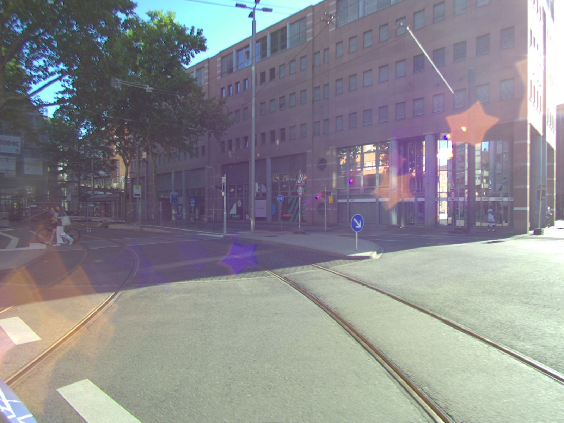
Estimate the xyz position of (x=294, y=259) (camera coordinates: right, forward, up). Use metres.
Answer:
(0.37, 10.09, -1.34)

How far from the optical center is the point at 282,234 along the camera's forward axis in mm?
17255

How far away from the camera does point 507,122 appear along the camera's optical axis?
75.8ft

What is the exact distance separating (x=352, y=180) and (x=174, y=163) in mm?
28903

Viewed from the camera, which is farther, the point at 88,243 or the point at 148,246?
the point at 88,243

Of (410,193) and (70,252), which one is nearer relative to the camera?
(70,252)

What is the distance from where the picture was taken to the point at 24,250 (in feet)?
35.9

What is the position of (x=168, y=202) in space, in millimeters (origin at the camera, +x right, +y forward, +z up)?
(-17988, 55455, 1343)

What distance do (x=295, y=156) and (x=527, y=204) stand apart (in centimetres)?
1951

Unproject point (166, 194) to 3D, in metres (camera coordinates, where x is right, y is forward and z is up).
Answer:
(-18.23, 55.12, 2.55)

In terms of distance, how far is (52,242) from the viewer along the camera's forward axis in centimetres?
1433

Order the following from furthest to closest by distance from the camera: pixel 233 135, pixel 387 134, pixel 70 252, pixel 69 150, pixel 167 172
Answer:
pixel 167 172, pixel 69 150, pixel 233 135, pixel 387 134, pixel 70 252

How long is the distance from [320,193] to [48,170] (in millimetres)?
36820

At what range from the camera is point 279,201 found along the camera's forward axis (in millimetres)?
36260

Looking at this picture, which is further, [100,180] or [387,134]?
[100,180]

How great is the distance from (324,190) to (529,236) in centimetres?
1661

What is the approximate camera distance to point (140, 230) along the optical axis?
885 inches

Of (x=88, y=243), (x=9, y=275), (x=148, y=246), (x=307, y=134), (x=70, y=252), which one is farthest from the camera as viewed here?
(x=307, y=134)

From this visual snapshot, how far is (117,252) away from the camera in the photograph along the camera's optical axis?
11.3 metres

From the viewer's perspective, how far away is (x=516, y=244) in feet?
45.7

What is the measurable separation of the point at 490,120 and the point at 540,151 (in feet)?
20.2

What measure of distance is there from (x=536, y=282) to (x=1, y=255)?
1323 cm

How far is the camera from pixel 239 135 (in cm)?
3981
